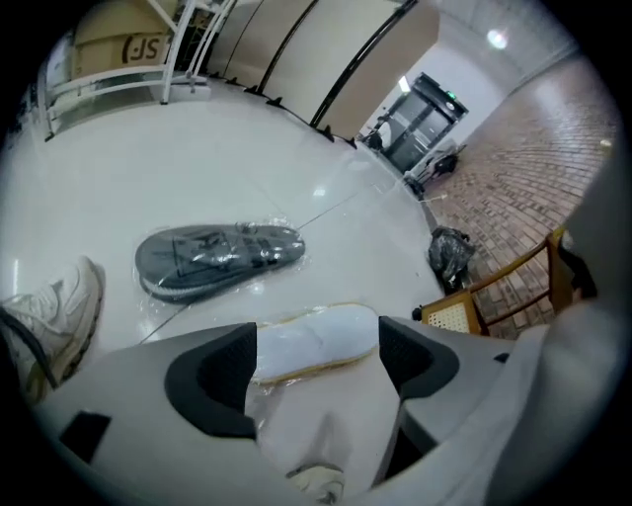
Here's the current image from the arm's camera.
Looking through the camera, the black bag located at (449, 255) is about 68 centimetres away.
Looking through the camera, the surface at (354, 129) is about 145 centimetres away.
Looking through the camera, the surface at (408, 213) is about 119 centimetres away.
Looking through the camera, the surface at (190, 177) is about 25 centimetres away.
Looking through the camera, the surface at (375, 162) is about 204 centimetres away.
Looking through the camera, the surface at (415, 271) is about 60 centimetres away.
